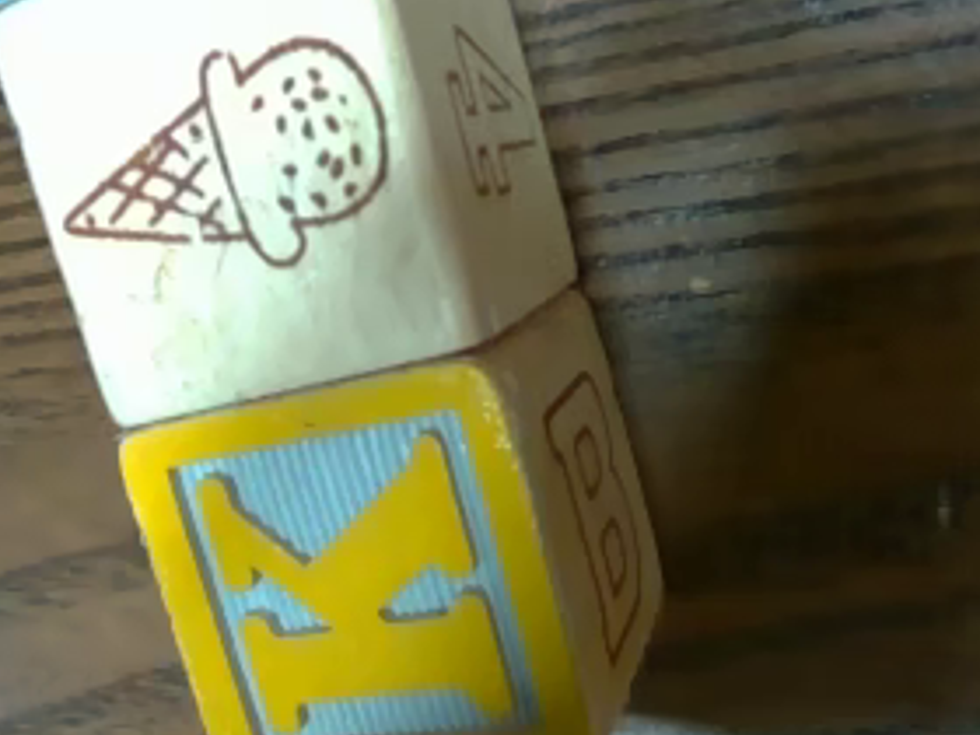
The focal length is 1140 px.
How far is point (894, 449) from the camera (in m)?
0.095
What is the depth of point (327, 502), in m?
0.078
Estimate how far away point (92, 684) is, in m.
0.130
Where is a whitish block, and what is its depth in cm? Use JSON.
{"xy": [267, 82], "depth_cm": 7.3}
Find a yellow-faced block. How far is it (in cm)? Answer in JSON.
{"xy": [390, 519], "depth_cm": 7.7}
